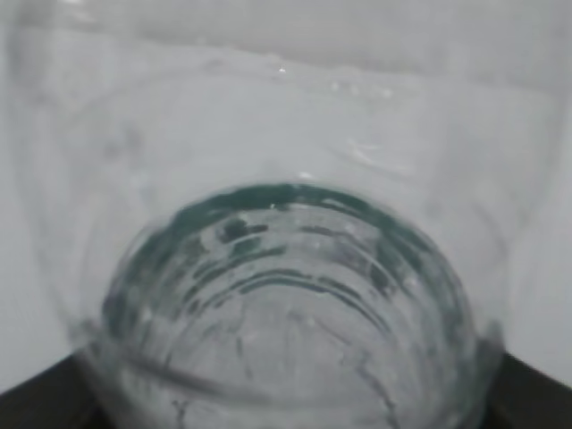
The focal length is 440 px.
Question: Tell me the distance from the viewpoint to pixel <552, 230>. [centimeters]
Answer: 25.4

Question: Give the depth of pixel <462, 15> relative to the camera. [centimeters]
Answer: 36.2

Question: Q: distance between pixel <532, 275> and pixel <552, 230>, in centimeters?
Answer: 4.3

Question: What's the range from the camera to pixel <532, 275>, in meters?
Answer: 0.228

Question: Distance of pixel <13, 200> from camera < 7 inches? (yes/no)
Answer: No

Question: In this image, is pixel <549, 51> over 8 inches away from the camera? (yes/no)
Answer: Yes

